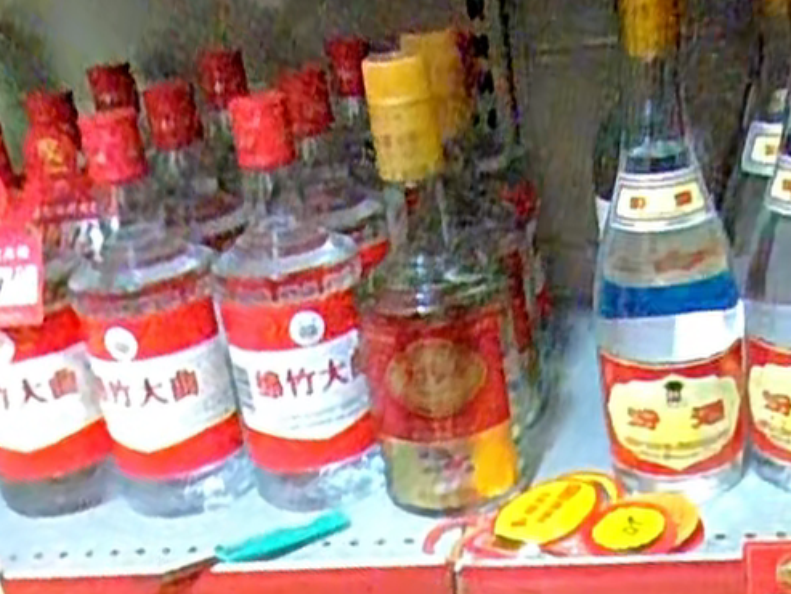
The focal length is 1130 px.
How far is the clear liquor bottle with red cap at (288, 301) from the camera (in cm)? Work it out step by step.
Edge pixels: (266, 90), (312, 511)
True size ≈ 22.7 cm
Size in the image = √((312 − 266)² + (511 − 90)²) = 424 px
Depth = focal length × true size ÷ size in the image = 1130 × 22.7 ÷ 424 = 60.5 cm
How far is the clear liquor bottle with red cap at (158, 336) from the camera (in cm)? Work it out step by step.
Edge pixels: (109, 110), (181, 516)
True size ≈ 22.5 cm
Size in the image = √((181 − 109)² + (516 − 110)²) = 412 px
Depth = focal length × true size ÷ size in the image = 1130 × 22.5 ÷ 412 = 61.7 cm
